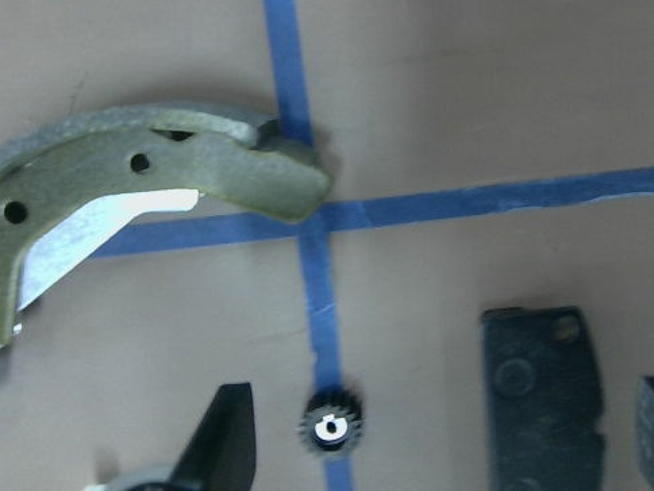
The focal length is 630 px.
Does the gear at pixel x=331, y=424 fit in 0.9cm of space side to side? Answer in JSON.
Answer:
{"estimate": false}
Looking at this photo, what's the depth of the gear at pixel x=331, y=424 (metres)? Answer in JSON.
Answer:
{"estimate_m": 0.217}
